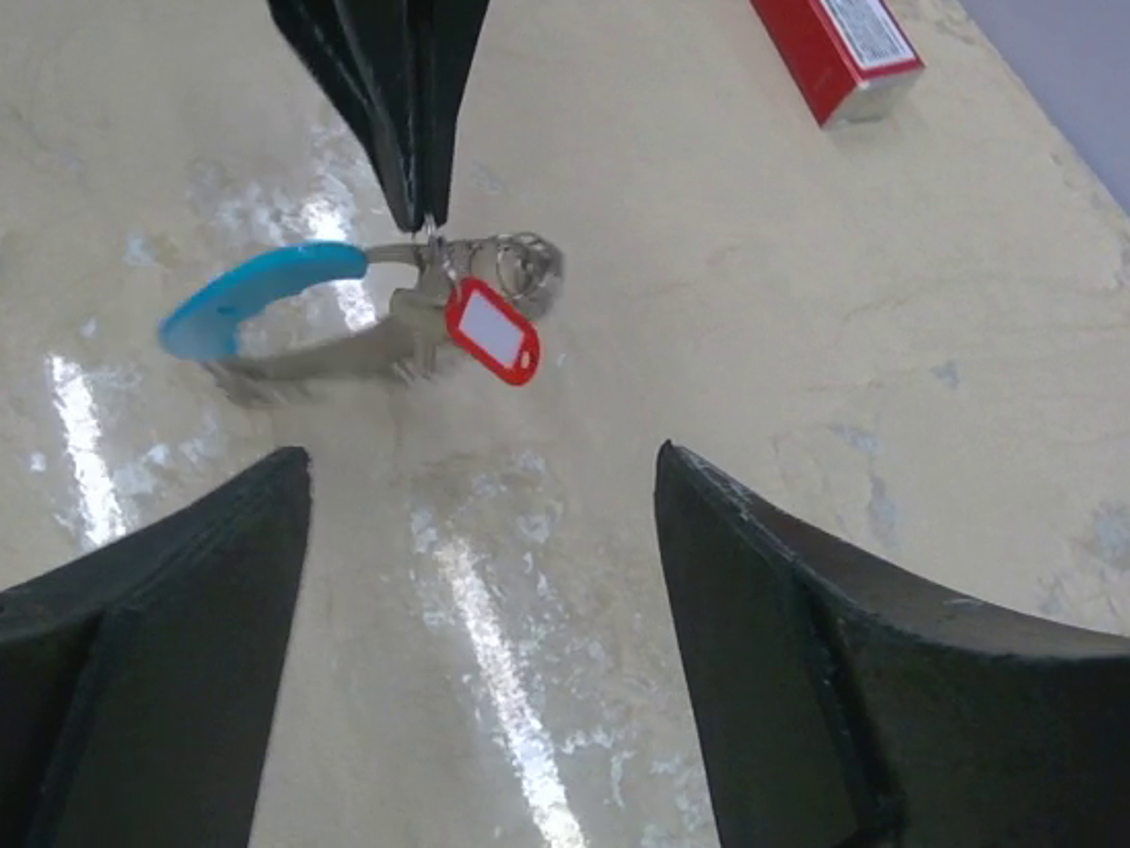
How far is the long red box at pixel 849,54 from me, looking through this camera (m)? 0.468 m
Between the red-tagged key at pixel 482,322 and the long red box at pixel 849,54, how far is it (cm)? 34.9 cm
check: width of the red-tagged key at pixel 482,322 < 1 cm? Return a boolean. false
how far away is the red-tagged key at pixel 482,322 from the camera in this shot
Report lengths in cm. 24.8 cm
